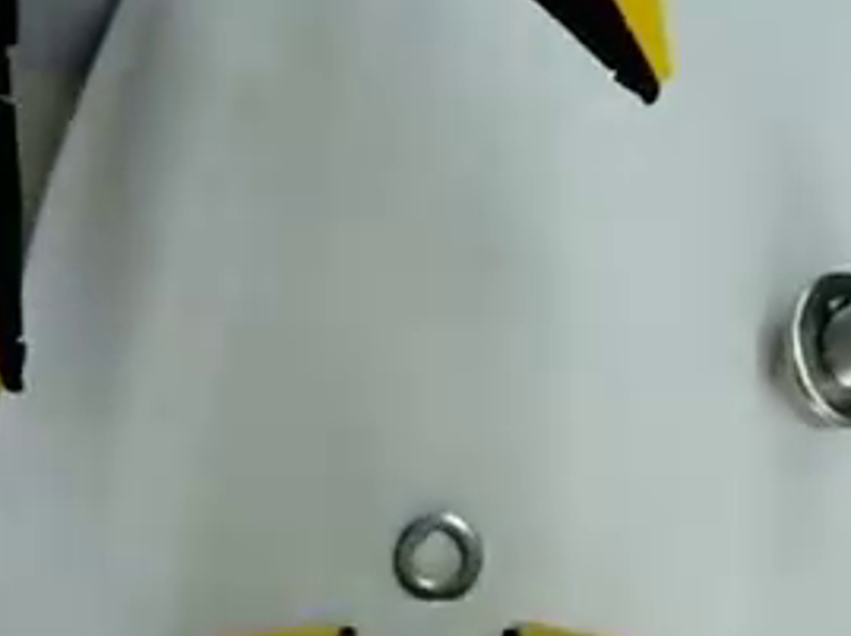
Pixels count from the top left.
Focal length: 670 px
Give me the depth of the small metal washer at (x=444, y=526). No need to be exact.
Its depth is about 14 centimeters.
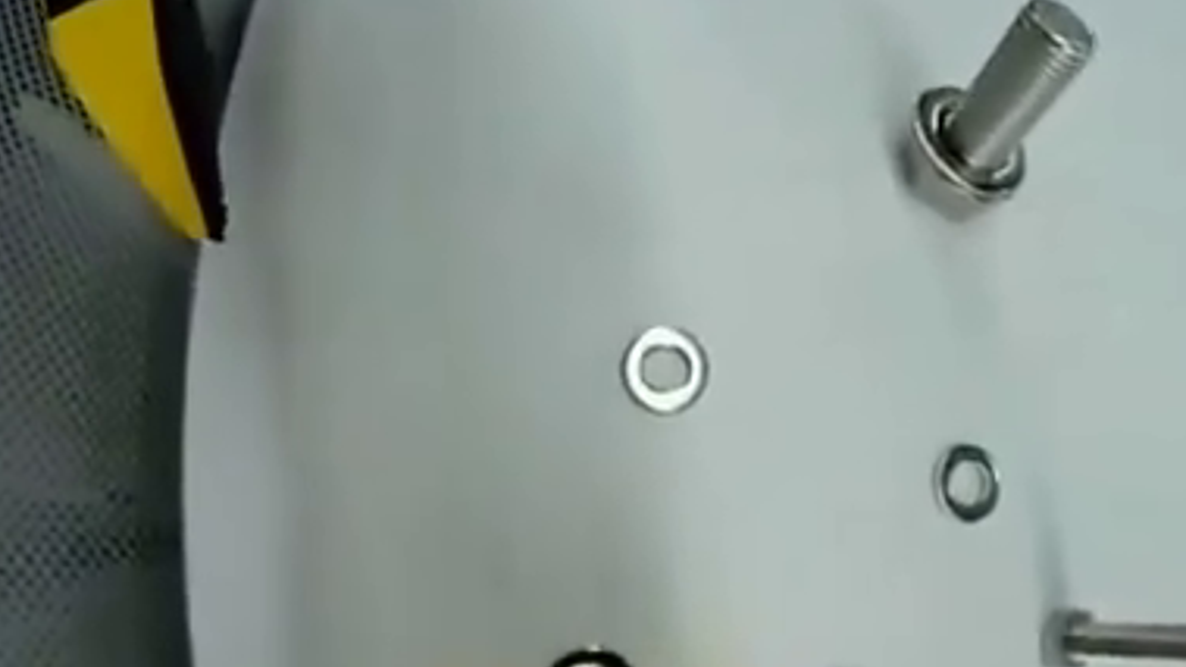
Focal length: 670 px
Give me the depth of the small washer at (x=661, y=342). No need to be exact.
Its depth is about 15 centimeters.
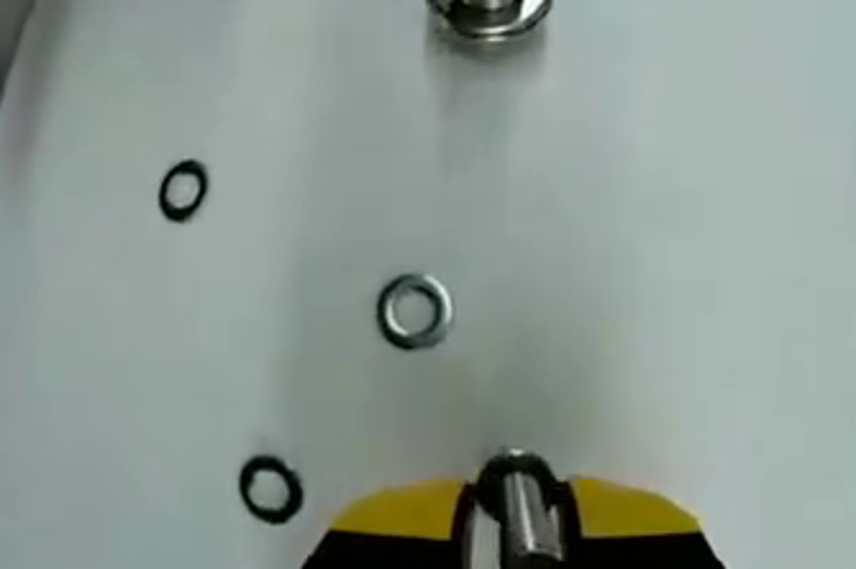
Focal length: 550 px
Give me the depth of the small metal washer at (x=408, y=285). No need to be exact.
Its depth is about 14 centimeters.
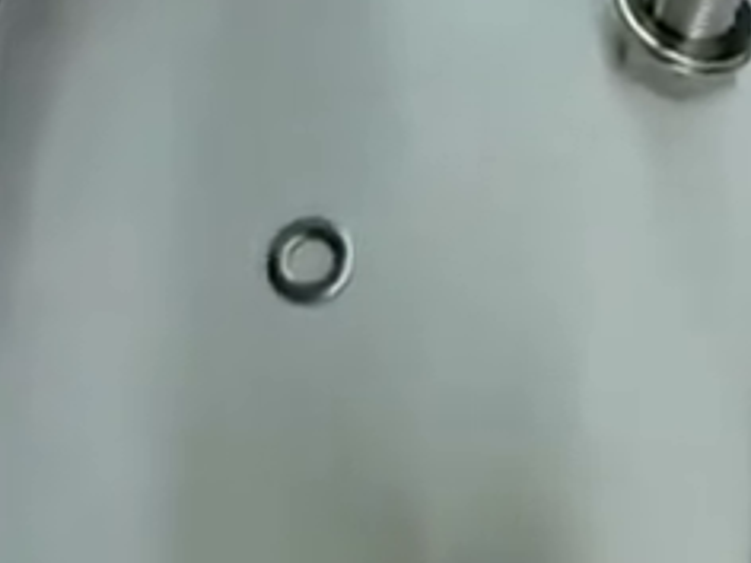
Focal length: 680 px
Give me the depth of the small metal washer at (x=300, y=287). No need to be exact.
Its depth is about 14 centimeters.
